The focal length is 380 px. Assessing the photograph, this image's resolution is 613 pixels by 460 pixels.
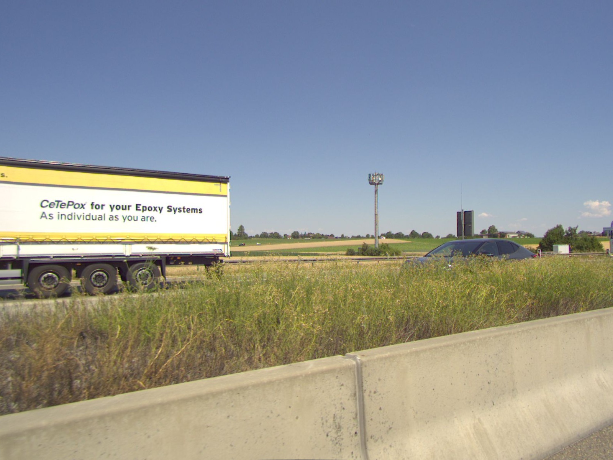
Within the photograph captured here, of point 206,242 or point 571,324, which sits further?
point 206,242

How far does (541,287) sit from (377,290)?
2167mm

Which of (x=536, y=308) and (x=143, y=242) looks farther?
(x=536, y=308)

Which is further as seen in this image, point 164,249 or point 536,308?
point 164,249

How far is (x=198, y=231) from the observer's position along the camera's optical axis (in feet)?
44.2

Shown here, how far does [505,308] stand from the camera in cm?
338

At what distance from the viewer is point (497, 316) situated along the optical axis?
302 centimetres

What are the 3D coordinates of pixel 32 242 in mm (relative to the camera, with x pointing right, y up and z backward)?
(-8162, -342, -11172)

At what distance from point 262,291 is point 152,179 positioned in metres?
10.8

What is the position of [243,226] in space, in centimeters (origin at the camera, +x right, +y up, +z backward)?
(-239, 11, -1425)

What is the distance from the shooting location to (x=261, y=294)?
3.16 metres

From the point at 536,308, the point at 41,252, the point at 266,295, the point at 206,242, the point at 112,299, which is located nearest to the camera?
the point at 266,295

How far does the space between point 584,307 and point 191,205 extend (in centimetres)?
1191

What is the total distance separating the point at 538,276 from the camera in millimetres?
4432

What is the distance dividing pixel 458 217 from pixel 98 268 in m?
34.8

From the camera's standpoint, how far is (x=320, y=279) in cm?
360

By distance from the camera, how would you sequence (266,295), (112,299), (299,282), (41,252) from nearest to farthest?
1. (266,295)
2. (299,282)
3. (112,299)
4. (41,252)

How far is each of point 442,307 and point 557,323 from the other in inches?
37.7

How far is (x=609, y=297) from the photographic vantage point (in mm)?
4211

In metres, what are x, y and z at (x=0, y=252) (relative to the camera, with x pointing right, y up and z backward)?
(-8.62, -0.60, -10.57)

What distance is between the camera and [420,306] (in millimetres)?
3398

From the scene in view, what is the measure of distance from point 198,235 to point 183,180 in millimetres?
1938

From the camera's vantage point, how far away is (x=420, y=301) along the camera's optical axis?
3.65 m
